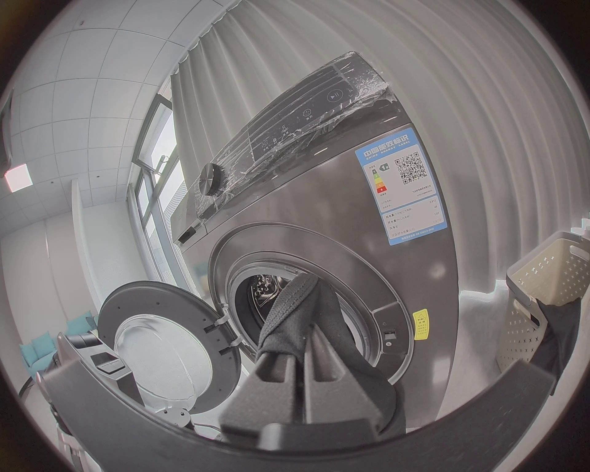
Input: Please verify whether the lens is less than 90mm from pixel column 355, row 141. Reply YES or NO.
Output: NO
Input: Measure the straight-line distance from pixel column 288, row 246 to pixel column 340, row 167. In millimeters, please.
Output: roughly 129mm
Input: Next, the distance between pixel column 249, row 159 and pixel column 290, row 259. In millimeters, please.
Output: roughly 158mm
